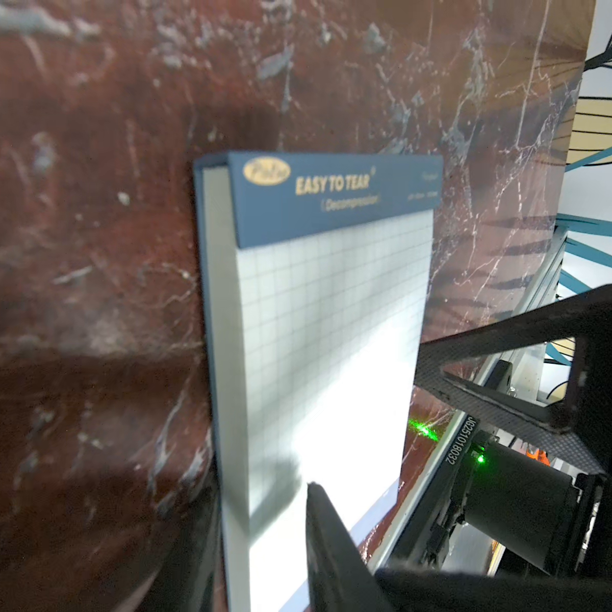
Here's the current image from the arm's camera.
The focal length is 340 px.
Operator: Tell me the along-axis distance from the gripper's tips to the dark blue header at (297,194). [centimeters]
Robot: 1.2cm
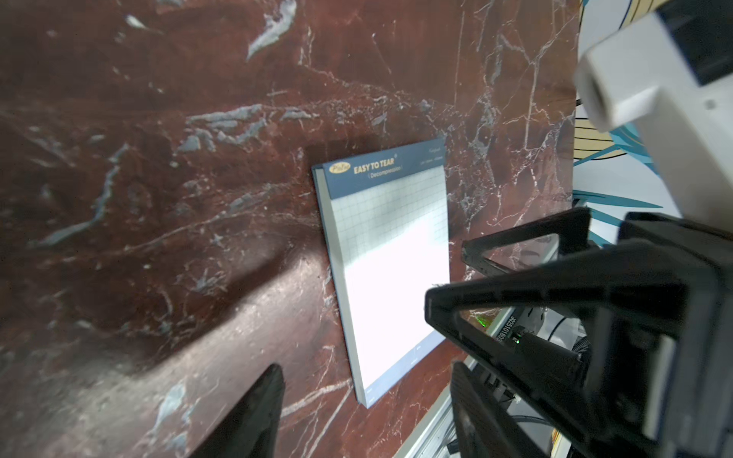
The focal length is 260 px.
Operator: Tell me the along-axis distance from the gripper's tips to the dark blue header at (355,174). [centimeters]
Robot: 6.6cm
